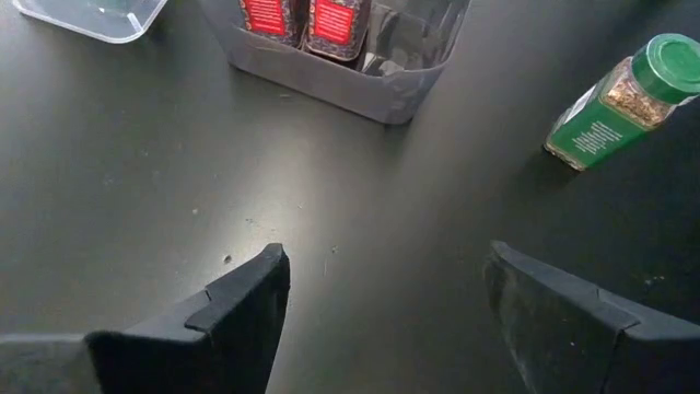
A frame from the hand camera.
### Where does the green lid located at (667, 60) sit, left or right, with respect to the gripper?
Right.

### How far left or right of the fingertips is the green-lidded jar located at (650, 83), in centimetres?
Right: 18.2 cm.

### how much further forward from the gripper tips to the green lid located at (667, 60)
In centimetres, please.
Around 14.4 cm.

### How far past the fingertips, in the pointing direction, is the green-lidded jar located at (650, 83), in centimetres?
Around 14.4 cm.

